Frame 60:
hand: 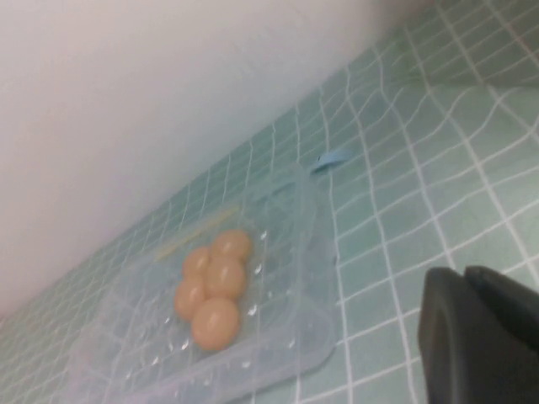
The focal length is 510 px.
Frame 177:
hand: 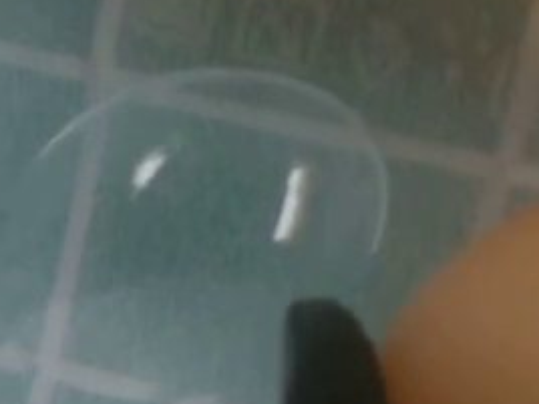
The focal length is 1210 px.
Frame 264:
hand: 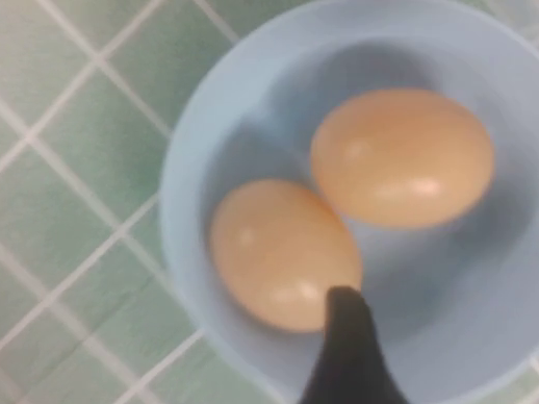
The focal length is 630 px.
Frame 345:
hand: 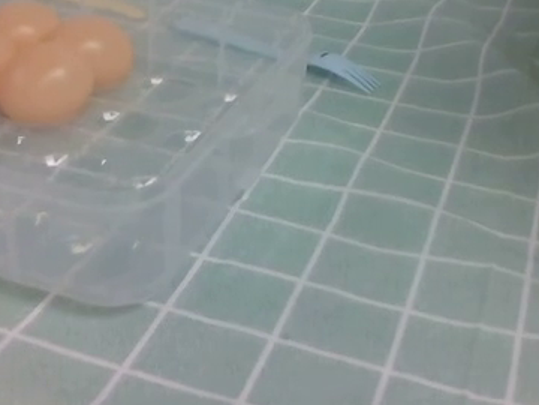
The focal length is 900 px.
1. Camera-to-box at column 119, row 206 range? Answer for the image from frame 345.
13.3 inches
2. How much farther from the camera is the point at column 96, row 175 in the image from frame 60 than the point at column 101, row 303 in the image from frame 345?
19.8 inches
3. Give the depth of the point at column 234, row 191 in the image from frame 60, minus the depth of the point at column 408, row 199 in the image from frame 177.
22.4 inches
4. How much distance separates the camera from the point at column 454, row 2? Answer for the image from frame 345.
27.4 inches
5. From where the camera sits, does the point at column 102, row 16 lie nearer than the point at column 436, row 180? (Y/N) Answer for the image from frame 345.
N
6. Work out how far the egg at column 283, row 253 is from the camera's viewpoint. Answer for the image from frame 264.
7.6 inches
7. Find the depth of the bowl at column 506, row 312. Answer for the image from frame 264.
8.1 inches
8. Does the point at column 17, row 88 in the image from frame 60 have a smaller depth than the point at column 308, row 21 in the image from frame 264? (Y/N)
N
